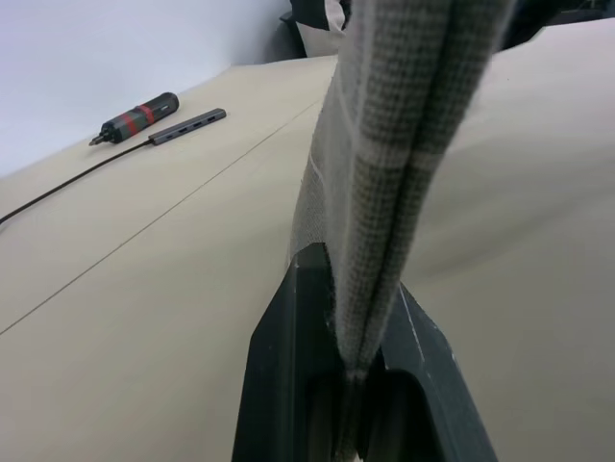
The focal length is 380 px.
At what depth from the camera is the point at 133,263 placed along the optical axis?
0.865 feet

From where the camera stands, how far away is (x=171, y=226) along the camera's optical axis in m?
0.30

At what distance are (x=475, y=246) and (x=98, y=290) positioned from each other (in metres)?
0.23

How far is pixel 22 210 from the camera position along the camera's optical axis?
0.41 meters

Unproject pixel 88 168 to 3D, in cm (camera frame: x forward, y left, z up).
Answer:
(47.9, 27.6, 8.1)

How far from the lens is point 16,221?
383 mm

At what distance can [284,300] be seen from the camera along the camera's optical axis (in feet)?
0.23

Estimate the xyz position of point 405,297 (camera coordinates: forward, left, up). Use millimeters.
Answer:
(71, -19, -12)

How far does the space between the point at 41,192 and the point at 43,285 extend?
0.24m

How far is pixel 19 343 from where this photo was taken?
0.22m

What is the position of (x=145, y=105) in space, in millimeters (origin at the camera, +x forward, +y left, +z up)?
(595, 253, 201)

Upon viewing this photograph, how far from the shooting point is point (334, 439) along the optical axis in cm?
6.4

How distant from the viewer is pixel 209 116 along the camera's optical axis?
1.729 feet

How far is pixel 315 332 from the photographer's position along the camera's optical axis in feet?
0.21

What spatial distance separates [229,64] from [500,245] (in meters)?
0.83
